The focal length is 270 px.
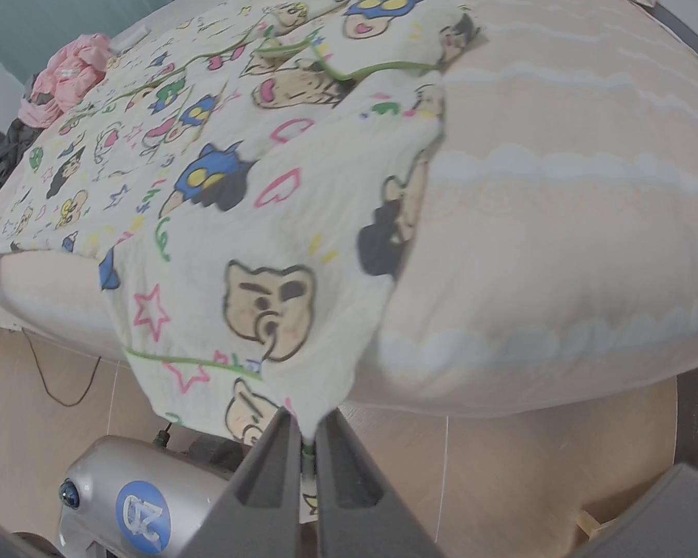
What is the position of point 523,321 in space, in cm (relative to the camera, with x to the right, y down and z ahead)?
(6.6, 1.6, 9.3)

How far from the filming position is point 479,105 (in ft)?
0.39

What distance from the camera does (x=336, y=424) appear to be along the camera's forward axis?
73 mm

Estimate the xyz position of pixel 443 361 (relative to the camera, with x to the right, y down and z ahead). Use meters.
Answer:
(0.037, 0.031, 0.100)

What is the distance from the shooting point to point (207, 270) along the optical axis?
9.9cm

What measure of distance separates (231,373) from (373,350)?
58 millimetres

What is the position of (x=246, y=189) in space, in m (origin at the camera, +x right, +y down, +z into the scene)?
(-0.044, -0.039, 0.106)

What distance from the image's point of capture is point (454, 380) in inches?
4.15

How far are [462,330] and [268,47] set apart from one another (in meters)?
0.22

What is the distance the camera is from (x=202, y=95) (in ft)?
0.52

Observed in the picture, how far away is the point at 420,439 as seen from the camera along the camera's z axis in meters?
0.43

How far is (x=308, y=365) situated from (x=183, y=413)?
8.0 centimetres

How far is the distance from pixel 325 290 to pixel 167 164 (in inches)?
5.07

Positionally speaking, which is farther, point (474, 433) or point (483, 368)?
point (474, 433)

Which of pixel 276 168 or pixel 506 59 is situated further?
pixel 506 59

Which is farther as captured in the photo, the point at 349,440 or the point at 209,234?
the point at 209,234

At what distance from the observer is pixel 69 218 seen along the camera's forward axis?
140mm

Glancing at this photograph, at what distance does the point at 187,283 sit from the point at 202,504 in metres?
0.30

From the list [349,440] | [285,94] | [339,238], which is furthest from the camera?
[285,94]

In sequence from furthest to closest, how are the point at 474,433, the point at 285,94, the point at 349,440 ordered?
1. the point at 474,433
2. the point at 285,94
3. the point at 349,440

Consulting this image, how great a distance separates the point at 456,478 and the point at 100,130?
710 millimetres

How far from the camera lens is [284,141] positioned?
0.364 ft

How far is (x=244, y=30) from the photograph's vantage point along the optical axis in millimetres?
212
